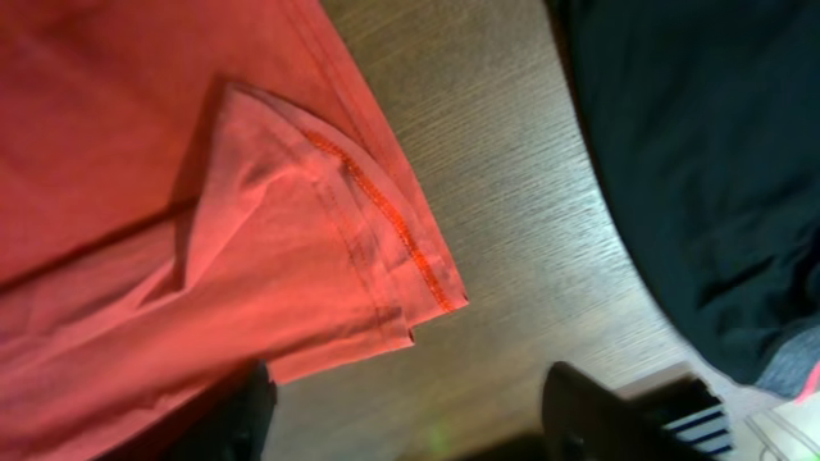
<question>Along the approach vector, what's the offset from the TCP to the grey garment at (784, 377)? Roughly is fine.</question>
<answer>The approach-axis offset between the TCP and the grey garment at (784, 377) is 13 cm.</answer>
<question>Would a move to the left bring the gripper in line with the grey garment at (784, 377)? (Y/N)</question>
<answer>N</answer>
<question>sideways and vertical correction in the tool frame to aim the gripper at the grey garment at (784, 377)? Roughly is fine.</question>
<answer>In the tool frame, pointing the fingers straight at the grey garment at (784, 377) calls for a shift of 24 cm right and 12 cm down.</answer>
